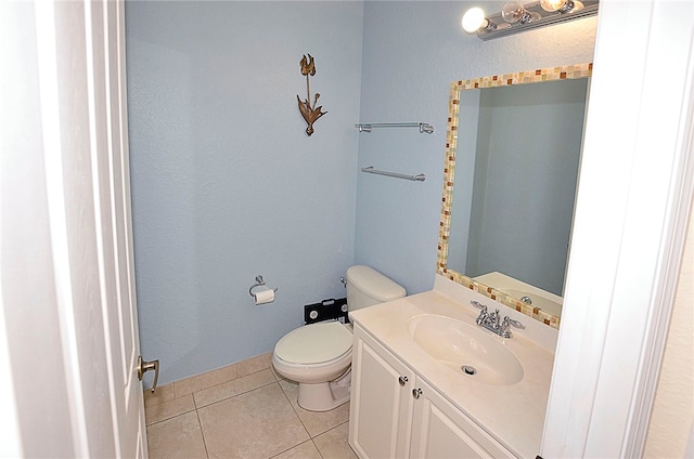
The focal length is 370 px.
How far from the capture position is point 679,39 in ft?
1.52

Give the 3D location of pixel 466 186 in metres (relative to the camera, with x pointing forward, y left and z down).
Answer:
(1.86, -0.60, -0.21)

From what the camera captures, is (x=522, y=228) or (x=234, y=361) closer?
(x=522, y=228)

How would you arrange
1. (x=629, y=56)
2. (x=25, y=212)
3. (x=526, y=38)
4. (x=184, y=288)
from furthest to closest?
(x=184, y=288) > (x=526, y=38) > (x=629, y=56) > (x=25, y=212)

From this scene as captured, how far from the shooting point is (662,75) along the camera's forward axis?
0.48 metres

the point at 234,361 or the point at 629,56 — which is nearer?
the point at 629,56

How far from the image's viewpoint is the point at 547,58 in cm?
145

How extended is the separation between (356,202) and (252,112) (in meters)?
0.94

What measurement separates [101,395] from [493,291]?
1.57 m

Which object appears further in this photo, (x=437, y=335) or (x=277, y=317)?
(x=277, y=317)

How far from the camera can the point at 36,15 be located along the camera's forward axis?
12.5 inches

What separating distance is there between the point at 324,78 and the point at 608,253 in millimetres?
2166

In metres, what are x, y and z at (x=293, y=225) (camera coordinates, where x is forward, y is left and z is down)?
(2.49, 0.36, -0.03)

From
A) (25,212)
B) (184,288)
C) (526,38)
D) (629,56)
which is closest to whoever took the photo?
(25,212)

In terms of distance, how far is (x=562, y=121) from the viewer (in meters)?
1.44

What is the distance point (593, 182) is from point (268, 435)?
2.07 m

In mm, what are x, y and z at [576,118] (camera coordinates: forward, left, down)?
(1388, -851, -413)

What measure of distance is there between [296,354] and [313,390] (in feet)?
1.04

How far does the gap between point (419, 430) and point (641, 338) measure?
1088mm

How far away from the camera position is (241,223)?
90.6 inches

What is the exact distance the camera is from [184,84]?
1.99m

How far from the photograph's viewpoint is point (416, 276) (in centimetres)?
218

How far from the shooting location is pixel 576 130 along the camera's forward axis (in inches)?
54.6
